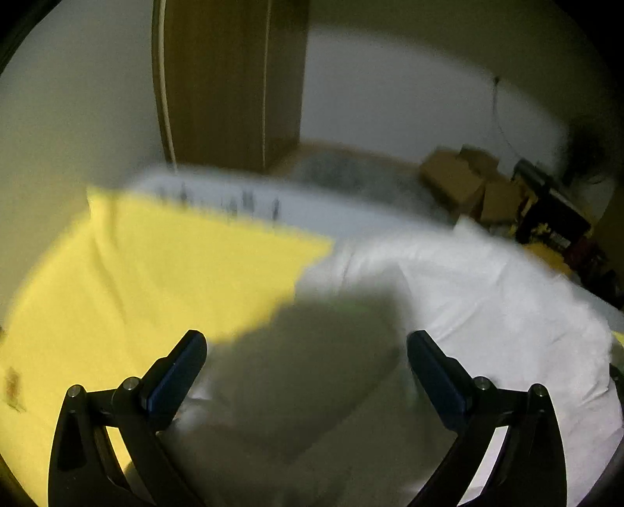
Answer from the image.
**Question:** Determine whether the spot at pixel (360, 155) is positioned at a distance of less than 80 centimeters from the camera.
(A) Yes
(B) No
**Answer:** B

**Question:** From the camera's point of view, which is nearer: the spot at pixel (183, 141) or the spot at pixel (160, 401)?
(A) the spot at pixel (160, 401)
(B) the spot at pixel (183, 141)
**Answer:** A

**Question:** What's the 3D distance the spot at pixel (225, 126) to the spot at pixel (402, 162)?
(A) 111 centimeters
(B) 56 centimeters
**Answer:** A

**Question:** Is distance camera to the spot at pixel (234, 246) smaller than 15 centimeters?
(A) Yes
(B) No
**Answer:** B

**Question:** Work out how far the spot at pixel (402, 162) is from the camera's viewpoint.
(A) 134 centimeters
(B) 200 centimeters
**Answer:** A

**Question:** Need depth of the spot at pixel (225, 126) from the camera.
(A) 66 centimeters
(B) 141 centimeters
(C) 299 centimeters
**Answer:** A

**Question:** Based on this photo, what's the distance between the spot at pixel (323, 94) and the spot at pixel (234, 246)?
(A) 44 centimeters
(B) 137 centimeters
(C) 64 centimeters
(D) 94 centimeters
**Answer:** B

